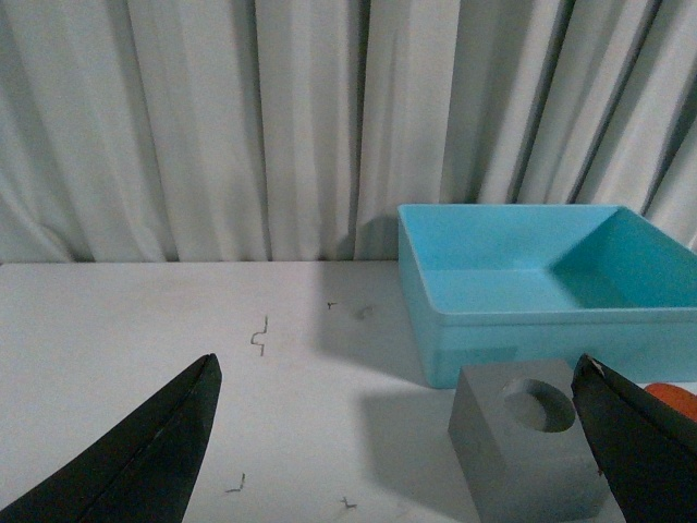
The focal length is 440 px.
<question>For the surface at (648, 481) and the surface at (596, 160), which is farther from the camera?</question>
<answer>surface at (596, 160)</answer>
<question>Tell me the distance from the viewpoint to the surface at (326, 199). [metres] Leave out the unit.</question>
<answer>0.585</answer>
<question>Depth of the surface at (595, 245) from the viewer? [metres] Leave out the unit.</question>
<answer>0.612</answer>
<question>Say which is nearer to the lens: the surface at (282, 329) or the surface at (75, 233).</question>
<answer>surface at (282, 329)</answer>
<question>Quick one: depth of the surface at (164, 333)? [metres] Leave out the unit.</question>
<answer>0.500</answer>
